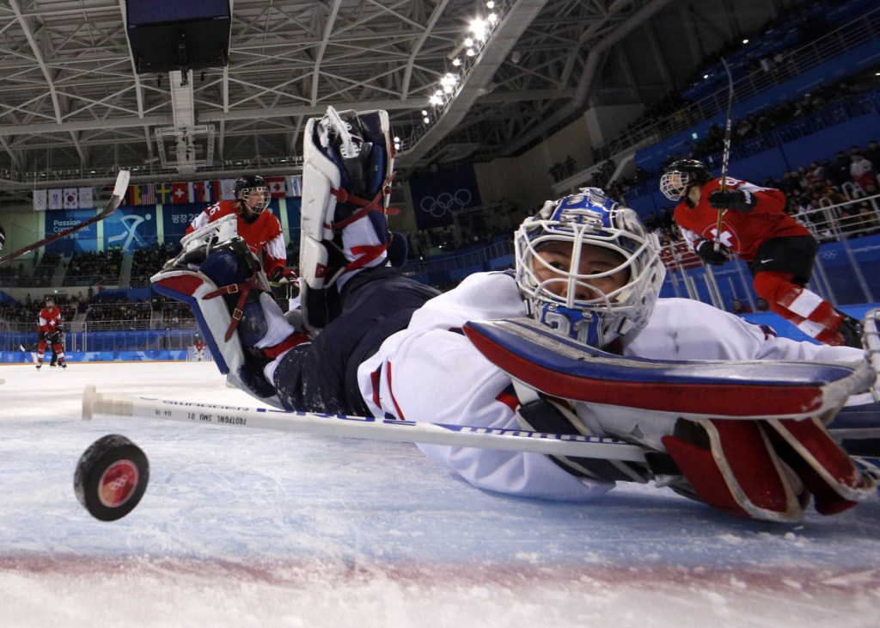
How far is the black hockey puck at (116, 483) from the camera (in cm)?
73.0
